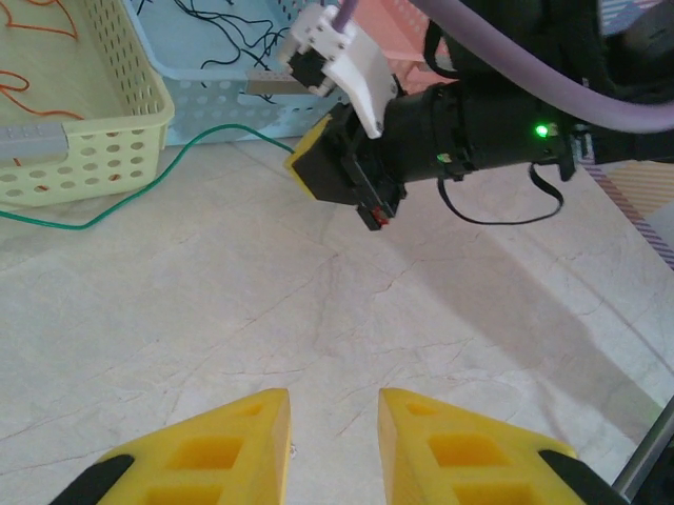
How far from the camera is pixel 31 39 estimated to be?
344 mm

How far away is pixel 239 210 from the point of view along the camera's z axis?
0.342m

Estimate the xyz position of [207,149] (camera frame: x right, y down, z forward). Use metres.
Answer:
(-0.108, -0.091, 0.362)

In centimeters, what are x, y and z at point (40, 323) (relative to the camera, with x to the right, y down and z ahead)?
(-17.5, 4.2, 24.7)

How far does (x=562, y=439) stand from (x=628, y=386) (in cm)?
12.2

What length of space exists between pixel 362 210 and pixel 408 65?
219 millimetres

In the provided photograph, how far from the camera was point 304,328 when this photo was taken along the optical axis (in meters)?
0.311

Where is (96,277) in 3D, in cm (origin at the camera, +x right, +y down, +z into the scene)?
(-15.6, 1.5, 27.2)

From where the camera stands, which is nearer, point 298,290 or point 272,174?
point 298,290

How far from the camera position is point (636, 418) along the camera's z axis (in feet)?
1.296

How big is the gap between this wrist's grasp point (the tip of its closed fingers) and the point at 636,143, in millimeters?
186

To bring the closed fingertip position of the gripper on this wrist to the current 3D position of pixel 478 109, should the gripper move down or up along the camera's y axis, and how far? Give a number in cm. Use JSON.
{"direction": "up", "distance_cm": 11.4}

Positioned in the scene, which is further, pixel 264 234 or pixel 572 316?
pixel 572 316

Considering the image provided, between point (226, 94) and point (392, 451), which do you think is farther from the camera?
point (226, 94)

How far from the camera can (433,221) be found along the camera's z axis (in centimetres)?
42.7

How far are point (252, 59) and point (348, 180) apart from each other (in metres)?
0.237

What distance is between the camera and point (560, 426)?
35.5 cm

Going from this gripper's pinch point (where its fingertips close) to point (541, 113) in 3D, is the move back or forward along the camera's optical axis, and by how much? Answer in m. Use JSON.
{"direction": "forward", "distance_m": 0.116}

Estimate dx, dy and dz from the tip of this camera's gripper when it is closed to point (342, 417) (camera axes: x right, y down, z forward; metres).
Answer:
(0.007, 0.079, 0.195)

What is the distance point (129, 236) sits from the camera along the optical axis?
11.61 inches

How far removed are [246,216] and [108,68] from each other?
0.174 meters

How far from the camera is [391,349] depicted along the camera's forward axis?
330mm

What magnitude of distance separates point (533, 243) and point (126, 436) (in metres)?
0.440

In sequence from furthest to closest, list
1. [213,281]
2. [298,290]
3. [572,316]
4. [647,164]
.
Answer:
[647,164] > [572,316] > [298,290] > [213,281]

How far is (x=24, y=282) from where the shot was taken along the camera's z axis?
254mm

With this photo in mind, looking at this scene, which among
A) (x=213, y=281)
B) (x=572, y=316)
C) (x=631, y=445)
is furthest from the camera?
(x=572, y=316)

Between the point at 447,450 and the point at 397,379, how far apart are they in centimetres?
25.8
